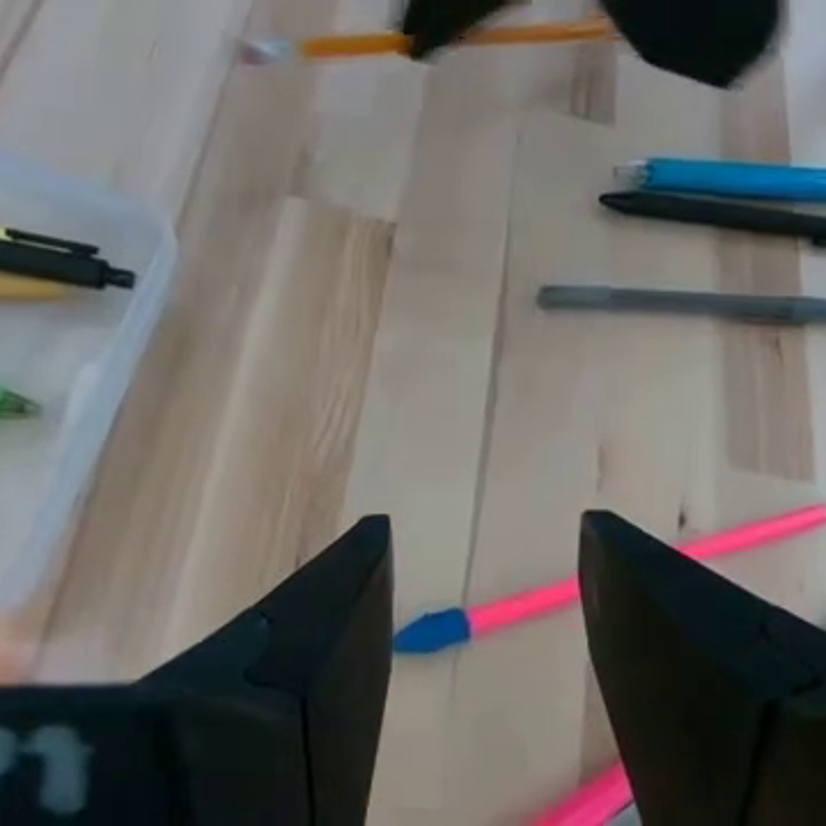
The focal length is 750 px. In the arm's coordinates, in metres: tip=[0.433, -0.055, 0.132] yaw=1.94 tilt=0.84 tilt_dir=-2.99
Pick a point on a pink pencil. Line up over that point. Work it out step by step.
Pink pencil: at (439, 629)
Going straight down, the gripper lands at: (364, 674)
Offset right in the image: about 0.022 m
Offset up in the image: about 0.013 m
Image right, in the arm's axes = (cos(yaw), sin(yaw)) = (cos(1.94), sin(1.94)) = (-0.361, 0.933)
Image up, in the arm's axes = (-sin(yaw), cos(yaw)) = (-0.933, -0.361)
Move = offset right * image right + offset up * image up = 0.022 * (-0.361, 0.933) + 0.013 * (-0.933, -0.361) = (-0.020, 0.016) m
Target = tip + move = (0.433, -0.055) + (-0.020, 0.016) = (0.413, -0.039) m
Distance to move = sqrt((-0.020)^2 + 0.016^2) = 0.026 m
Already lined up (within 0.02 m)? 0.026 >= 0.02, so no
